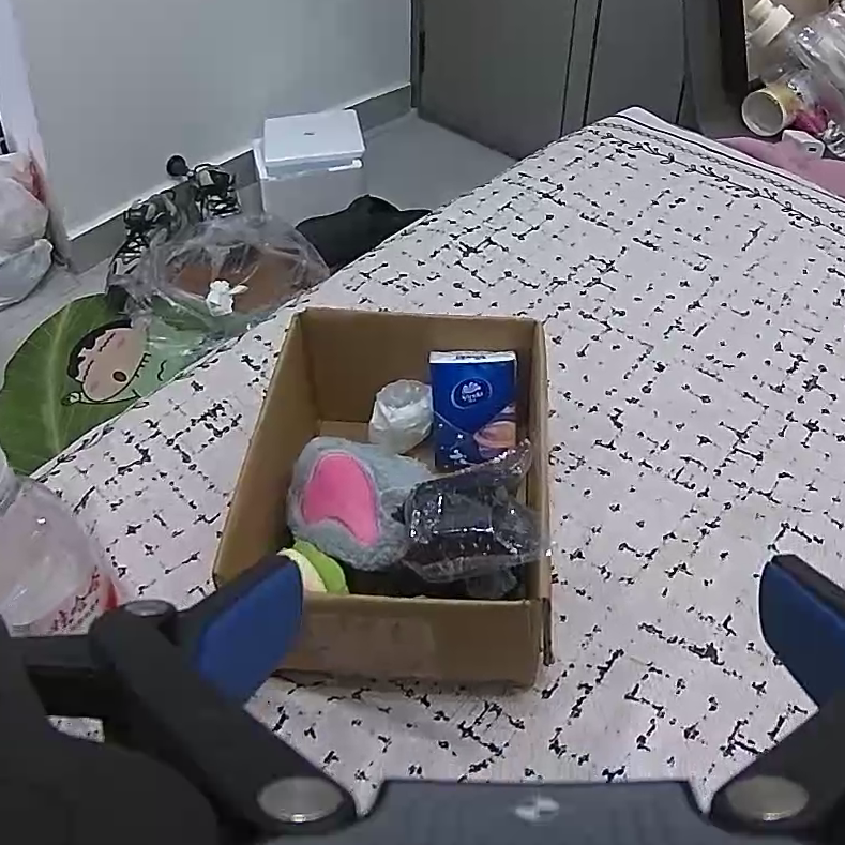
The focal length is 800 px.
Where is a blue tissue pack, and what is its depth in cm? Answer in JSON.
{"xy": [473, 388], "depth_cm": 46.5}
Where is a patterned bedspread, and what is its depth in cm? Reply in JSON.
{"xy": [770, 373], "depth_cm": 57.9}
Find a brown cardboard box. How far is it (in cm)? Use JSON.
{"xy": [336, 353], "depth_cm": 48.4}
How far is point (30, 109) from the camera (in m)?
1.11
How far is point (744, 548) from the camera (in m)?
0.45
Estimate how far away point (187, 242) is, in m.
1.24
